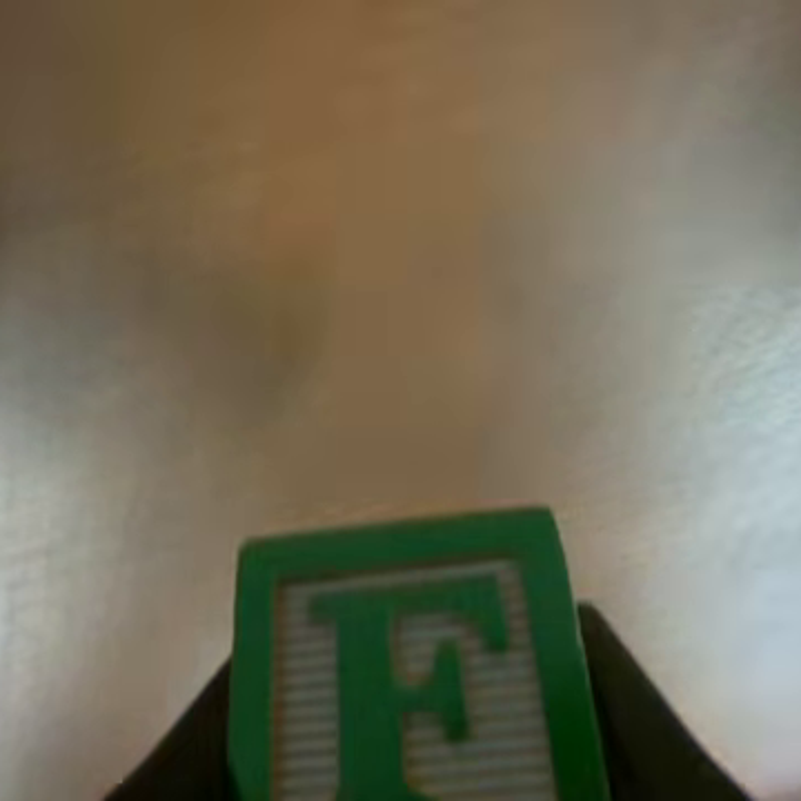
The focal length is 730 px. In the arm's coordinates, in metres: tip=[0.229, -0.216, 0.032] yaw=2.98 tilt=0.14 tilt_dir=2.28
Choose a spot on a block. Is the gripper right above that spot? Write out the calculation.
Block: pixel (410, 679)
Spot straight below the gripper: (379, 464)
Offset right in the picture ≈ -0.001 m
Offset up in the picture ≈ 0.022 m, ignoring height (the point only appears below the landing spot because of the viewpoint)
Picture right, in the arm's axes = (cos(yaw), sin(yaw)) = (cos(2.98), sin(2.98)) = (-0.987, 0.161)
Picture up, in the arm's axes = (-sin(yaw), cos(yaw)) = (-0.161, -0.987)
Move = offset right · picture right + offset up · picture up = -0.001 · (-0.987, 0.161) + 0.022 · (-0.161, -0.987) = (-0.003, -0.022) m
Goal = tip + move = (0.229, -0.216) + (-0.003, -0.022) = (0.226, -0.238) m
Distance to move = √((-0.003)² + (-0.022)²) = 0.022 m
Lined up (within 0.02 m)? 0.022 ≥ 0.02, so no
